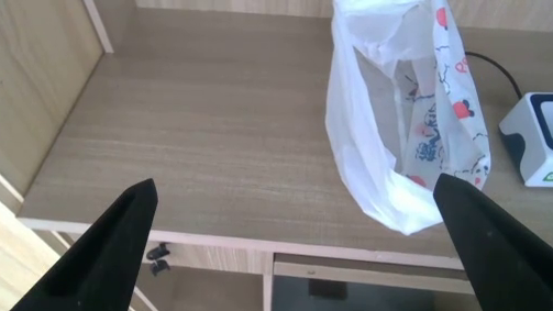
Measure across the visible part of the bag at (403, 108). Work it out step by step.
Actual size ≈ 20.0 cm
Opposite edges: (327, 129), (475, 89)
Size in pixels = √((475 − 327)² + (129 − 89)²) = 153 px
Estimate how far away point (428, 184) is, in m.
0.462
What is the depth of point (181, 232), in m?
0.432
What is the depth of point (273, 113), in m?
0.544
